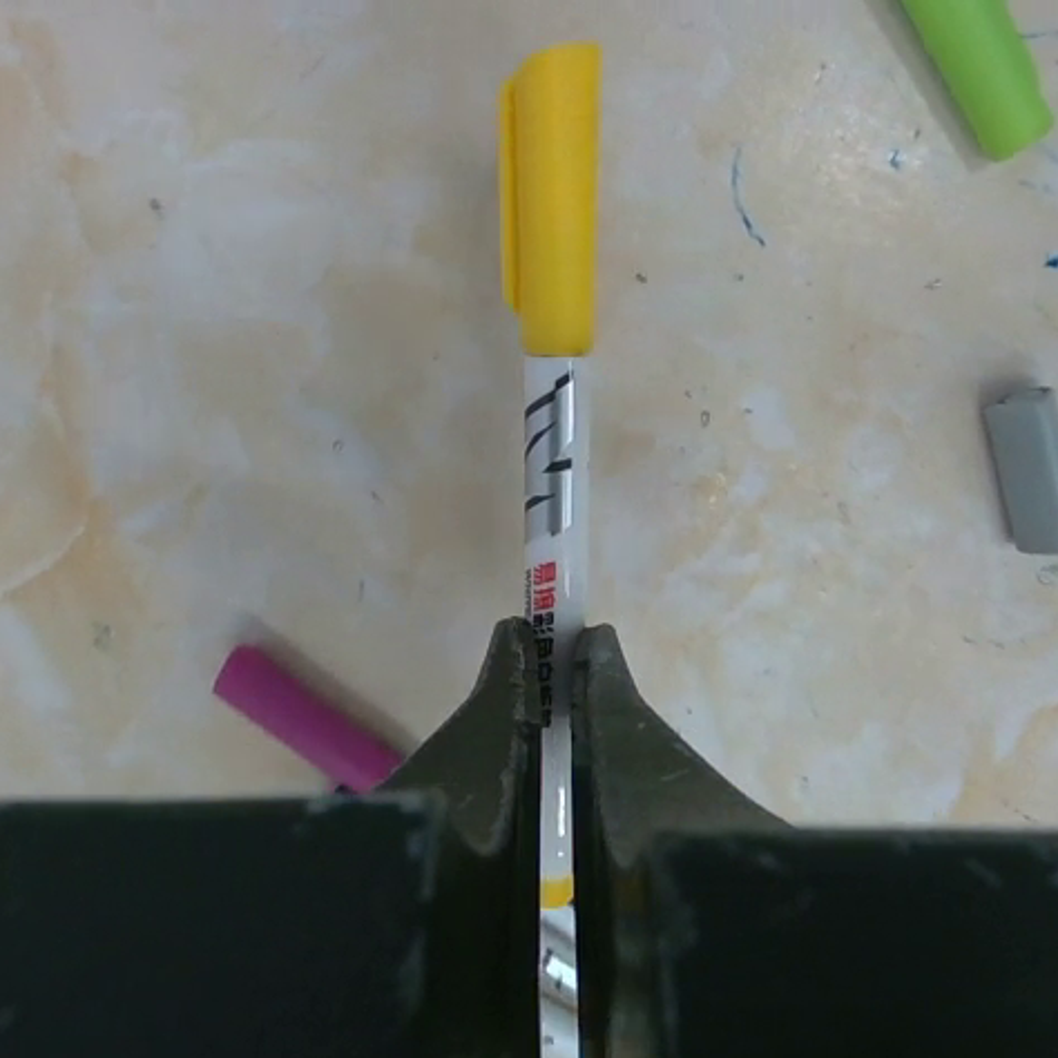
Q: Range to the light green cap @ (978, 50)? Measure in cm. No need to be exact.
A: Roughly 14 centimetres.
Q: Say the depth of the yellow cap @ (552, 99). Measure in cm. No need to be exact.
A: Roughly 12 centimetres.
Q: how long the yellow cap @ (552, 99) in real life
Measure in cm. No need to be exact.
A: Roughly 4 centimetres.
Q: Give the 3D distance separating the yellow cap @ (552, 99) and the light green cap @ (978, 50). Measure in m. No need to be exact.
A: Roughly 0.08 metres.
